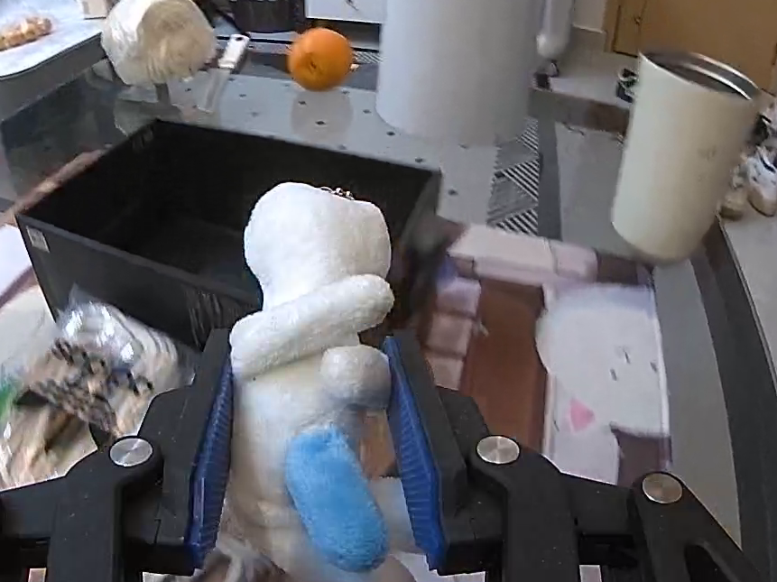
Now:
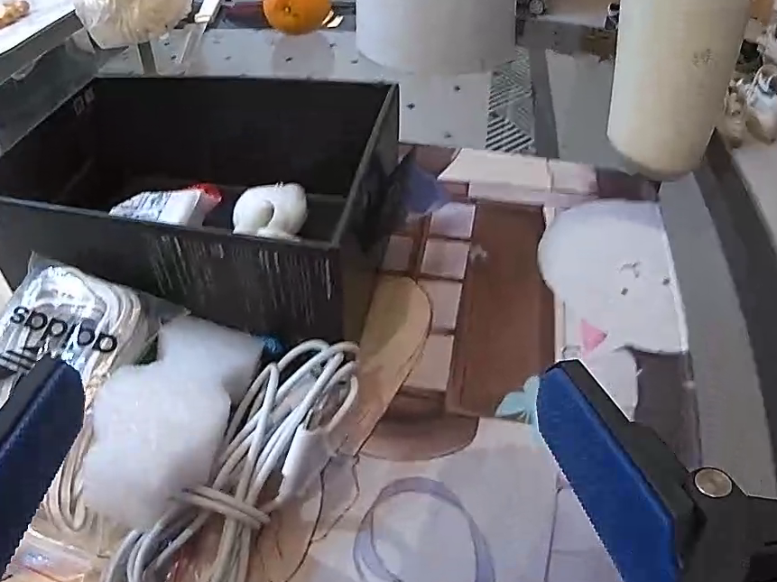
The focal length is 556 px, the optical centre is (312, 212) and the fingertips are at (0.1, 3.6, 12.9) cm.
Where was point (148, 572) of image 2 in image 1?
out of view
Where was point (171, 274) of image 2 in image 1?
[207, 329]
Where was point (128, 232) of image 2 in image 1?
[171, 282]
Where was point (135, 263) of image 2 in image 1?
[175, 312]
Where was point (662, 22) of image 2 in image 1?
[674, 119]
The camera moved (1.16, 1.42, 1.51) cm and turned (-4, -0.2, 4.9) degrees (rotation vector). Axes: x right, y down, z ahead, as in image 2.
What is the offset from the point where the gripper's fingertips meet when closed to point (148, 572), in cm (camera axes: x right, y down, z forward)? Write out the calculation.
Same point in image 1: out of view, so can't triangulate
Depth by eye ≈ 14.6 cm
Right of the camera ≈ -5.3 cm
Down from the camera ≈ 11.6 cm
Offset = (right, down, depth) - fingertips = (-5.3, 11.6, 14.6) - (0.1, 3.6, 12.9) = (-5.4, 8.0, 1.7) cm
Between the fingers? no
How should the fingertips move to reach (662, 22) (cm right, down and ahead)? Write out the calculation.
Same point in image 1: (674, 119)
Lens distortion: too large to triangulate
Depth by eye ≈ 24.4 cm
Right of the camera ≈ 19.0 cm
Down from the camera ≈ -10.3 cm
Offset = (right, down, depth) - fingertips = (19.0, -10.3, 24.4) - (0.1, 3.6, 12.9) = (18.9, -13.9, 11.5) cm
Between the fingers? no
